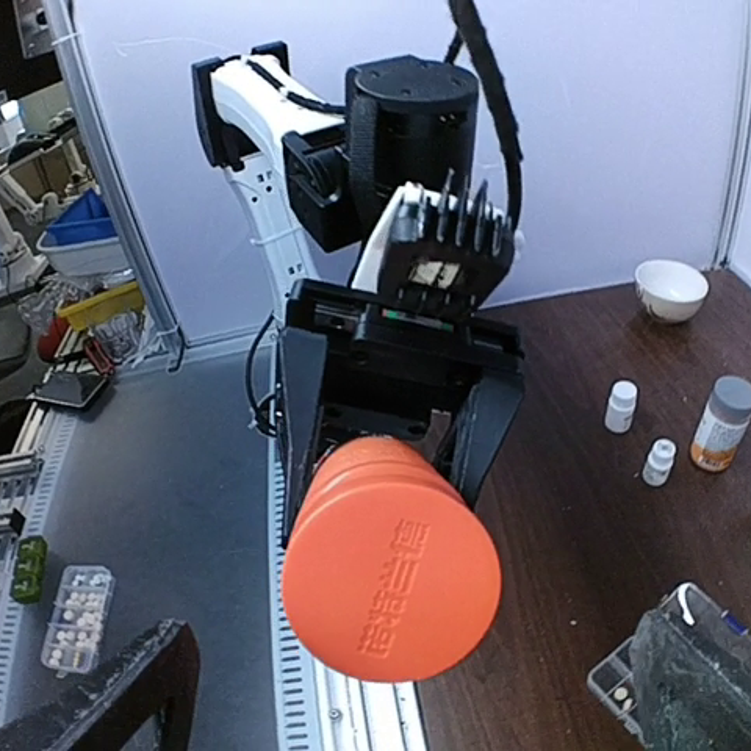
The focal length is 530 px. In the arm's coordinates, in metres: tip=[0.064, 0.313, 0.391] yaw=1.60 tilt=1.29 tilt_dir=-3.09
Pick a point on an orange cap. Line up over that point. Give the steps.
Orange cap: pixel (390, 585)
Where the gripper would land: (429, 692)
Offset right in the image ≈ -0.005 m
Offset up in the image ≈ 0.020 m
Image right, in the arm's axes = (cos(yaw), sin(yaw)) = (cos(1.60), sin(1.60)) = (-0.029, 1.000)
Image up, in the arm's axes = (-sin(yaw), cos(yaw)) = (-1.000, -0.029)
Move = offset right × image right + offset up × image up = -0.005 × (-0.029, 1.000) + 0.020 × (-1.000, -0.029) = (-0.020, -0.006) m
Target = tip + move = (0.064, 0.313) + (-0.020, -0.006) = (0.044, 0.307) m
Length of the move = √((-0.020)² + (-0.006)²) = 0.021 m
Lined up before moving (within 0.02 m)? 0.021 ≥ 0.02, so no
